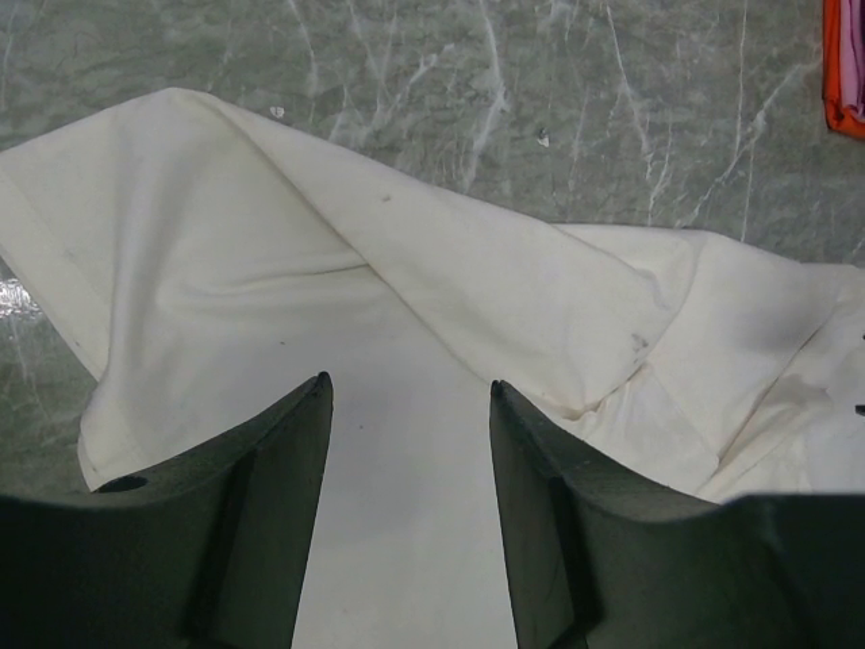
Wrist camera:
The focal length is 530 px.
The cloth at (218, 256) closer than 4 inches to the fingertips?
A. Yes
B. No
=> B
